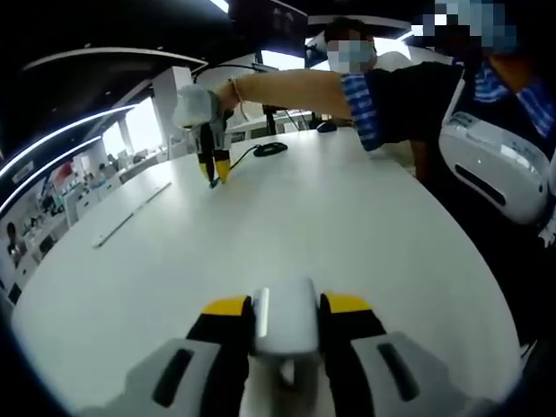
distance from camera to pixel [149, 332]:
10.8 centimetres
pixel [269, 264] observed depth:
16.4 centimetres
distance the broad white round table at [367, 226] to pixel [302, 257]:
7.6 centimetres
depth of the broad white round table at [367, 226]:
18.0 centimetres
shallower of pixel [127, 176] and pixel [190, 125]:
Pixel [190, 125]
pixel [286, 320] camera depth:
8.1 centimetres
